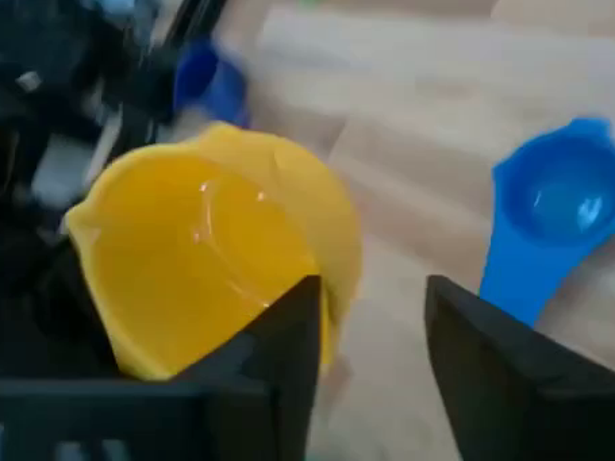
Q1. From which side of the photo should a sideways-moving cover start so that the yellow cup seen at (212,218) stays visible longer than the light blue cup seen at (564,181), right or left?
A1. Right.

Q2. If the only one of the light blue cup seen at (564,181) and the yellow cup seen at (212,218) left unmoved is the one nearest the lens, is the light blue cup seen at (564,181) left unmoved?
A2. No.

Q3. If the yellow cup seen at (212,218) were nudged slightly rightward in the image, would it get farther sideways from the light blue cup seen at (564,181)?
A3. No.

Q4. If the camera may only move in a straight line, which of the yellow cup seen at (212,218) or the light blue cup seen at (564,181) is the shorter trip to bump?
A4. The yellow cup.

